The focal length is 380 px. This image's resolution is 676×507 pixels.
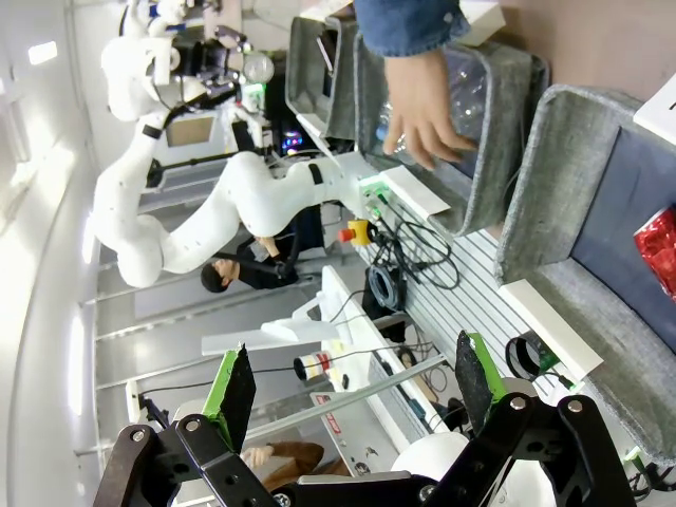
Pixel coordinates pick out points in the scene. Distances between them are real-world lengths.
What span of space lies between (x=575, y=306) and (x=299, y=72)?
76.0cm

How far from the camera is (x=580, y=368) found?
0.958 feet

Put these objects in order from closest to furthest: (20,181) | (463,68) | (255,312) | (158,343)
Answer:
(463,68) → (20,181) → (158,343) → (255,312)

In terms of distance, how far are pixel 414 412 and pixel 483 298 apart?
360 mm

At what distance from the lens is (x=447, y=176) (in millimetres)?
550

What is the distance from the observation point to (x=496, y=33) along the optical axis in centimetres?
39.0

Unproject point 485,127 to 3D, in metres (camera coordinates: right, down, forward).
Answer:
(0.145, -0.131, 0.346)

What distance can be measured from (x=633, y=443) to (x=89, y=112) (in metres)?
5.493

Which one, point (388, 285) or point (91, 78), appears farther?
point (91, 78)

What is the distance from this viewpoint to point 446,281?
87.7cm

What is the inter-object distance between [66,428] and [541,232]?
3.143 m

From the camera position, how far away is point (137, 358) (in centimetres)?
299.1

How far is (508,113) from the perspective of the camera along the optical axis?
346 millimetres

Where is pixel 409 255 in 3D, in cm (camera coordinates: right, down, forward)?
(18.3, -1.4, 97.7)

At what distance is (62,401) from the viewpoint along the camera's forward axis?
2.267 metres

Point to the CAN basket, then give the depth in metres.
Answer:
(560, 147), 0.319 metres

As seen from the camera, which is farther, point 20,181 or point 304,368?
point 20,181

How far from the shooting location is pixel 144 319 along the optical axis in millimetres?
3309
